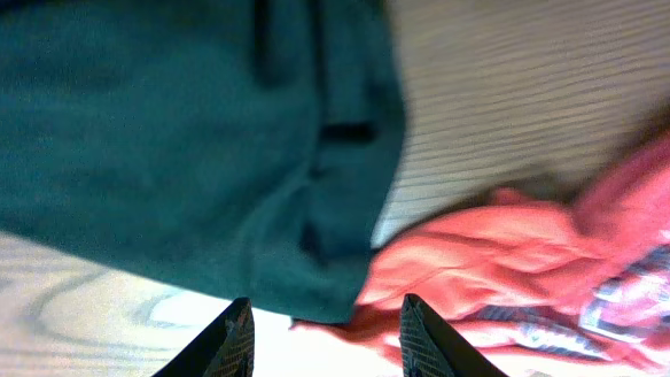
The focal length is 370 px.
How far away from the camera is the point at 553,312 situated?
0.823ft

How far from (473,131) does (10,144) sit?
0.301 metres

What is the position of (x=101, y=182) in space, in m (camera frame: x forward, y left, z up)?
(0.249, 0.160, 0.004)

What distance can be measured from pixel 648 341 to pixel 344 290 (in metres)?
0.205

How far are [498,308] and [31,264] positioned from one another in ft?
1.127

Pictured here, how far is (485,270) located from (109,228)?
257 millimetres

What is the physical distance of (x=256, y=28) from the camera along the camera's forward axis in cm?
21.1

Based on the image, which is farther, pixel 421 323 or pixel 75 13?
pixel 75 13

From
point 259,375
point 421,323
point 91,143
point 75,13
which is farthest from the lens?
point 259,375

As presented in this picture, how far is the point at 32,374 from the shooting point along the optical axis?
32.1 cm

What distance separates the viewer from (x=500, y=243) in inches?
8.98

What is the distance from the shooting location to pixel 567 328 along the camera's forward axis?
0.252 m

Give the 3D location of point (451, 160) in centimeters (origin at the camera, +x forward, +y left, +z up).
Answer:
(23.3, -7.2, 1.7)

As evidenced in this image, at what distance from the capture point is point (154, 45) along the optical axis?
21.6 centimetres

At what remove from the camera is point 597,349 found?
250mm

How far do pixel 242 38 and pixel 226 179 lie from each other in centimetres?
8.8

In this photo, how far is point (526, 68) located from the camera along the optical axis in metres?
0.212

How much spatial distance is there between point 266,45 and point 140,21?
75mm

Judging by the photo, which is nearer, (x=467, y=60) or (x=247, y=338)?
(x=247, y=338)

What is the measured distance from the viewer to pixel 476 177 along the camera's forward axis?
0.777 ft

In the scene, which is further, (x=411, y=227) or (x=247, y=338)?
(x=411, y=227)

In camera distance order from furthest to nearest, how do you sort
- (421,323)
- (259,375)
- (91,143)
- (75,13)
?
(259,375) > (91,143) > (75,13) > (421,323)

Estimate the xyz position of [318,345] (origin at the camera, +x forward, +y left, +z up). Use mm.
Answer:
(264, 12, -112)
